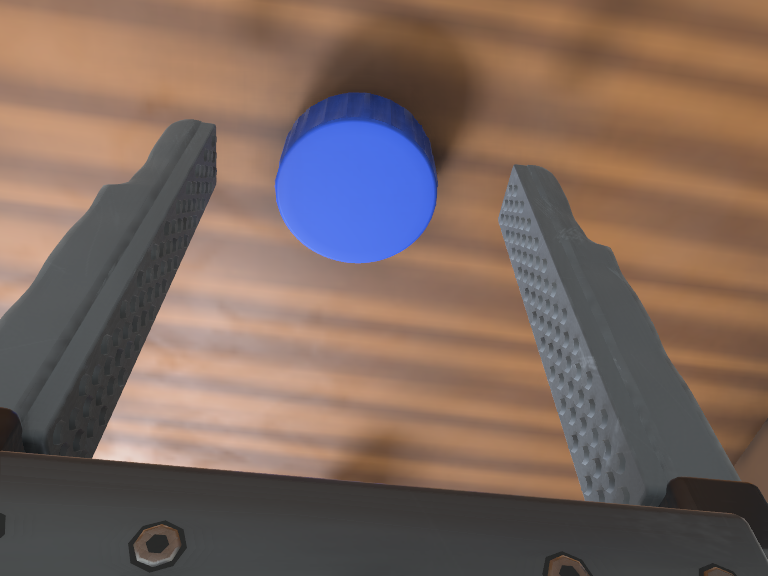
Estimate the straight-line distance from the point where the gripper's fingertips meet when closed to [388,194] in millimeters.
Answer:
11

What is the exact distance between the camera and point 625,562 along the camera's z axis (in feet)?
0.200

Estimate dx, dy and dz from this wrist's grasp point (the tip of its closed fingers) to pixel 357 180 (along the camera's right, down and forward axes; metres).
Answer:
(-0.002, 0.001, 0.006)

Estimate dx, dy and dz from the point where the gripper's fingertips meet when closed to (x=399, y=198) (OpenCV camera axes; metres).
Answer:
(0.009, 0.005, 0.009)

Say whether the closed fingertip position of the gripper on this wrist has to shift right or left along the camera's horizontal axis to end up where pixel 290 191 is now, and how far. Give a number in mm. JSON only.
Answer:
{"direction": "left", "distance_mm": 20}

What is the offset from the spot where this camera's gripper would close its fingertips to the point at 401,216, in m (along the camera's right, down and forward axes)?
(0.010, 0.010, 0.013)

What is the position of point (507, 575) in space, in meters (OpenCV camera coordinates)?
(0.011, 0.026, 0.058)

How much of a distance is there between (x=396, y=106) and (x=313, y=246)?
46 mm

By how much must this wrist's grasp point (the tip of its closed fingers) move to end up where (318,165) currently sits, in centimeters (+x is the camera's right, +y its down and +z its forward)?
(-1.2, -0.3, 0.3)

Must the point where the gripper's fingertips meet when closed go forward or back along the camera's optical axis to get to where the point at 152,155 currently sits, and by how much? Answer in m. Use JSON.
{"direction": "back", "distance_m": 0.026}

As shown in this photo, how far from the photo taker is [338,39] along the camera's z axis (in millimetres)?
170

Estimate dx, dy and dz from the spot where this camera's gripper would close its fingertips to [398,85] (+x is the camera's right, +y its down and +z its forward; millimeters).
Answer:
(9, -26, 12)

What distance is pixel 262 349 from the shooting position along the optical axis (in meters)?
0.232

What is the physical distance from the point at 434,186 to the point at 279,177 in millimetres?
42

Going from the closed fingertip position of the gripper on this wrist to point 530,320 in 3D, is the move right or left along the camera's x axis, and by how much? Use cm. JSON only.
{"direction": "right", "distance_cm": 3.6}

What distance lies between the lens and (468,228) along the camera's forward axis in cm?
20.4

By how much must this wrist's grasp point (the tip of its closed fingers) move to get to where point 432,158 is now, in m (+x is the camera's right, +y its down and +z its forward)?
(0.018, -0.006, 0.009)

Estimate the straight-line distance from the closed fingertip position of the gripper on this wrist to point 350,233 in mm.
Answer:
21

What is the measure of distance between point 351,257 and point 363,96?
45 mm

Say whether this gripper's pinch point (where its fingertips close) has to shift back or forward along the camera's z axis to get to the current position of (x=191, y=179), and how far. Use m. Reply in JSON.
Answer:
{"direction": "back", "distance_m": 0.028}
